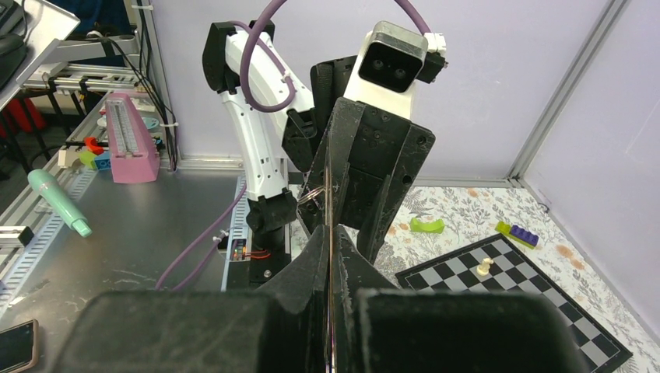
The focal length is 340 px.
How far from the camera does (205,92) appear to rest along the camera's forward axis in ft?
2.60

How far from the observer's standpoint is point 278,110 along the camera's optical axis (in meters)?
0.42

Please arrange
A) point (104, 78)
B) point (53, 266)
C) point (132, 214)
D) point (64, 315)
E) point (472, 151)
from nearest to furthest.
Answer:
point (64, 315) < point (53, 266) < point (132, 214) < point (472, 151) < point (104, 78)

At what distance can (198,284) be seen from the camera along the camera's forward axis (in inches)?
24.47

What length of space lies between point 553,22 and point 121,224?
1068 mm

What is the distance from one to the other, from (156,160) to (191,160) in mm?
86

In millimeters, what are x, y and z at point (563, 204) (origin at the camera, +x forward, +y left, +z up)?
(899, -622, -39)

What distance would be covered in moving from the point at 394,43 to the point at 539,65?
80.2 cm

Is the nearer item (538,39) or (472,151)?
(538,39)

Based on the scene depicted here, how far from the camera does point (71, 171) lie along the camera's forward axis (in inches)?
31.70

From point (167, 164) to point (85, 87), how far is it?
0.54 meters

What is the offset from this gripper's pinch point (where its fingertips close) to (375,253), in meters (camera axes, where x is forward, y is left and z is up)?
(0.076, -0.029, -0.024)

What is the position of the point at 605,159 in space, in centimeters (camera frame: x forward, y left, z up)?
(78.3, -64.0, 7.2)

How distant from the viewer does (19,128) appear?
191.3 centimetres

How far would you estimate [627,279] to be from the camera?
73.1 centimetres

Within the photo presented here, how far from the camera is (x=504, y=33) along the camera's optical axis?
0.78m

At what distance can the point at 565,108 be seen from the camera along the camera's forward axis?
89.3 cm

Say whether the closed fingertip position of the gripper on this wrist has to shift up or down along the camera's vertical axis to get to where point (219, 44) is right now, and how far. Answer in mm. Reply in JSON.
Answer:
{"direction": "up", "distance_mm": 228}

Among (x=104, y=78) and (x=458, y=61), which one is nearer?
(x=458, y=61)

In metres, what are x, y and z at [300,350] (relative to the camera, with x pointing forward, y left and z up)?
(0.051, 0.005, -0.024)

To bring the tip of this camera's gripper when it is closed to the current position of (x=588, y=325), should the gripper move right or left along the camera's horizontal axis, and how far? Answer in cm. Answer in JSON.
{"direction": "right", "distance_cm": 48.9}

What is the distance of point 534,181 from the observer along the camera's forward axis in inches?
39.54

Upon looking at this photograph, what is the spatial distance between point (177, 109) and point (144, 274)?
0.40 metres

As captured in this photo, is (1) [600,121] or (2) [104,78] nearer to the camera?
(1) [600,121]

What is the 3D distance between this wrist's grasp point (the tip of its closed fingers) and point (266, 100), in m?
0.34

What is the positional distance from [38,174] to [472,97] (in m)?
1.04

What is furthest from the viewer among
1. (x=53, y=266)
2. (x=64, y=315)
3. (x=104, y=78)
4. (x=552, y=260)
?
(x=104, y=78)
